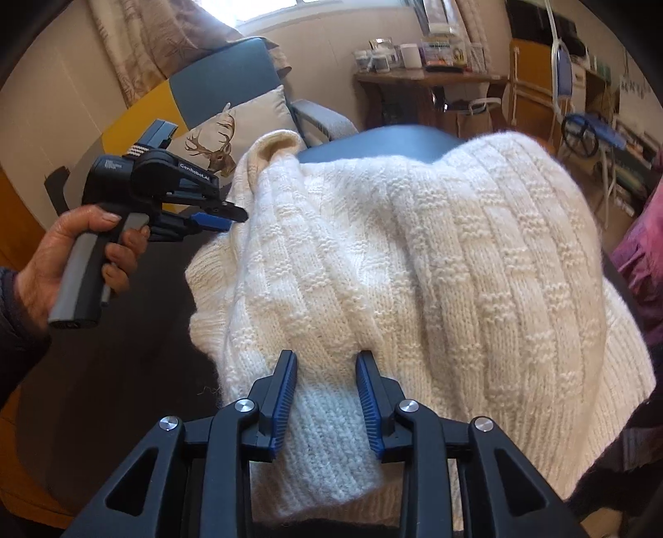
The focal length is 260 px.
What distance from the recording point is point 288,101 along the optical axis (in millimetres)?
710

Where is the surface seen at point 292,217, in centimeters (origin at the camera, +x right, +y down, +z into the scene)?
(-2.2, -4.7, 16.1)

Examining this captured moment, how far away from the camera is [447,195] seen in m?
0.11

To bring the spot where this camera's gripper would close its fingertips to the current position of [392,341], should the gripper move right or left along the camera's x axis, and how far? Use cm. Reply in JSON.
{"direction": "right", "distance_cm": 3.0}

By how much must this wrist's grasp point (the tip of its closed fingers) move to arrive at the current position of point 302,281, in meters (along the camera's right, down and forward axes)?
(-0.014, -0.041, 0.004)

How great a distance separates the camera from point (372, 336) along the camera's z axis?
11.5 cm

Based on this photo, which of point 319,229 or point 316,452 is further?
point 319,229

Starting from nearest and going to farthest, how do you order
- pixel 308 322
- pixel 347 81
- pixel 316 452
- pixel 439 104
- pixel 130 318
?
pixel 316 452
pixel 308 322
pixel 130 318
pixel 439 104
pixel 347 81

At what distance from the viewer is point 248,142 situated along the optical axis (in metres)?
0.68

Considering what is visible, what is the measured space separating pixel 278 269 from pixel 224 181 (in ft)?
2.42

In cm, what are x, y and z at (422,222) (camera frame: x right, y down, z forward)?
(4.7, -3.3, 11.6)

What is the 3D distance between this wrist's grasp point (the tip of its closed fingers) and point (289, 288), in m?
0.04

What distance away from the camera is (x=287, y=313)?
5.04 inches

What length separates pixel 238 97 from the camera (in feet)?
2.22

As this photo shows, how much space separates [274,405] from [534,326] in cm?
10.4

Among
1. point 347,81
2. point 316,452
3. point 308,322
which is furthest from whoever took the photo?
point 347,81

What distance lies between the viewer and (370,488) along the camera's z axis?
86 mm

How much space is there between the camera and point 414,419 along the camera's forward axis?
0.07 m

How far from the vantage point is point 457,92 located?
71.2 centimetres

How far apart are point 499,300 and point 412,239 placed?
52mm

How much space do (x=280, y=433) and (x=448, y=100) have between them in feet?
3.81

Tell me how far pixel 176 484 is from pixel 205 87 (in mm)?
1057

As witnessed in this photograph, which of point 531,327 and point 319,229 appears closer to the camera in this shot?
point 531,327

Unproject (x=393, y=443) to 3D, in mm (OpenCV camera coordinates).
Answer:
(21, 47, 67)

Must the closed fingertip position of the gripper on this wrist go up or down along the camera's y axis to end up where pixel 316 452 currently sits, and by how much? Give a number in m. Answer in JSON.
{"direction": "down", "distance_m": 0.036}

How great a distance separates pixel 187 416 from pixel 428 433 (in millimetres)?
174

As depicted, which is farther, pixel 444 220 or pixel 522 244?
pixel 444 220
